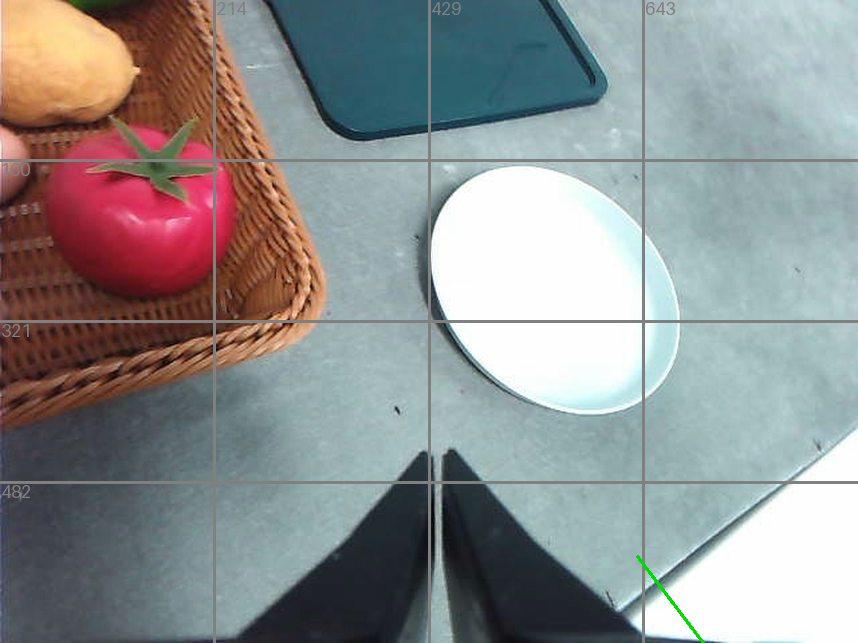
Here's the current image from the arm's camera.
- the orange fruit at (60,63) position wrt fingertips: 0.186m to the left, then 0.085m up, then 0.219m forward
